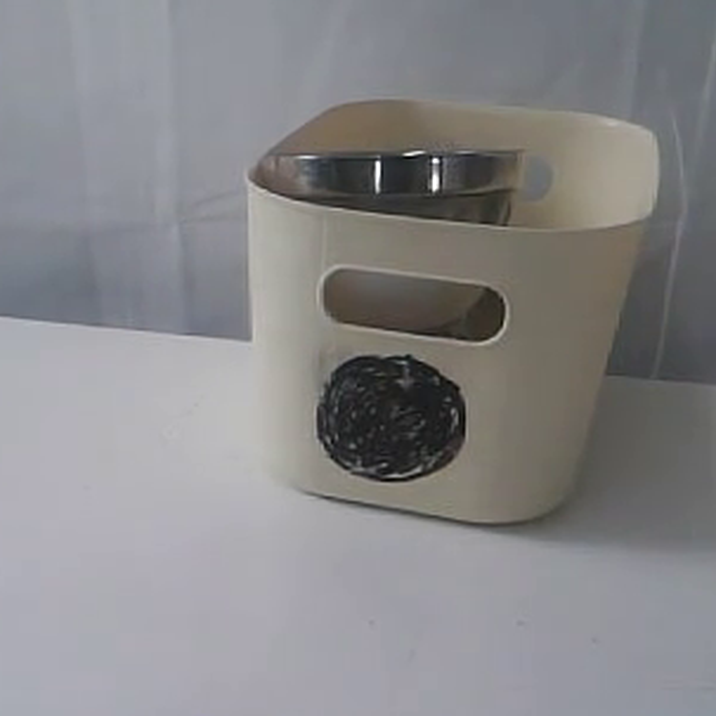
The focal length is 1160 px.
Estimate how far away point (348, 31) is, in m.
0.767
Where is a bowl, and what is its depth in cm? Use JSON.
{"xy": [395, 178], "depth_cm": 69.1}
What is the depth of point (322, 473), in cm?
60.6
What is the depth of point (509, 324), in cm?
54.4
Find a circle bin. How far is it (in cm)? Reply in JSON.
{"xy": [443, 346], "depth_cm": 55.3}
